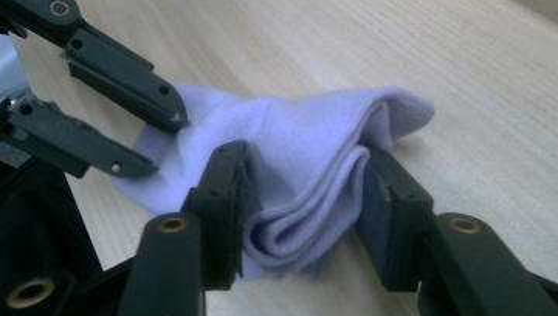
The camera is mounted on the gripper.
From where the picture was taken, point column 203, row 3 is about 6 inches away.
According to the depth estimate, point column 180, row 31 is 6 inches from the camera.
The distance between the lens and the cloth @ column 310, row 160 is 3 inches.
